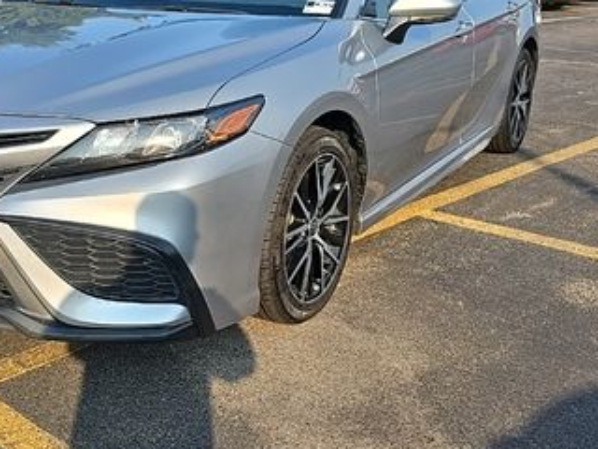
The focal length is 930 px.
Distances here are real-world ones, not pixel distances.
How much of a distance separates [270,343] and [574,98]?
20.9 feet

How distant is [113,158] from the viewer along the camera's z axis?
8.65 ft

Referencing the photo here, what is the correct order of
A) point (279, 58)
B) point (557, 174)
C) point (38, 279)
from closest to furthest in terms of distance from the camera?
1. point (38, 279)
2. point (279, 58)
3. point (557, 174)

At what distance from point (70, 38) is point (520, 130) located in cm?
384

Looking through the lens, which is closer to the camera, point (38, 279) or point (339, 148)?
point (38, 279)

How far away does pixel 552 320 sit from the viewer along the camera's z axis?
3.67 m

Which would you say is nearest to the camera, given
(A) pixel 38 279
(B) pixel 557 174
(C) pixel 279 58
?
(A) pixel 38 279

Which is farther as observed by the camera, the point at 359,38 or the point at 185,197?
the point at 359,38

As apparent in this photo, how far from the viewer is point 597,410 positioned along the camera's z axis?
9.93ft

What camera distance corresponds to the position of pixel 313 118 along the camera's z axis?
3197mm

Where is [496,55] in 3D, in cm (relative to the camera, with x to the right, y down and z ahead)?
(109, -94, 520)

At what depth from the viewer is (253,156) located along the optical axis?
2.89m

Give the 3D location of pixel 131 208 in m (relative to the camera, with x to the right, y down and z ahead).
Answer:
(-0.48, -0.04, 2.61)

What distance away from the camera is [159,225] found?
2.65 metres

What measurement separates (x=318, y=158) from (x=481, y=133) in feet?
7.34

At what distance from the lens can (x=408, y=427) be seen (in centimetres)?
285

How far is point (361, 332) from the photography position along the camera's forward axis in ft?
11.4

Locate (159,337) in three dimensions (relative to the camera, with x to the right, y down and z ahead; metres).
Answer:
(-0.41, 0.33, 2.71)

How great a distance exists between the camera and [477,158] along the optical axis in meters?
6.18

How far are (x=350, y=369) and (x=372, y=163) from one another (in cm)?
93

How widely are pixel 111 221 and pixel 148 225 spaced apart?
0.35 feet

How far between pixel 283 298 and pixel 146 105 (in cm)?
88

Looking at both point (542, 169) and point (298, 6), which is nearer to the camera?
point (298, 6)
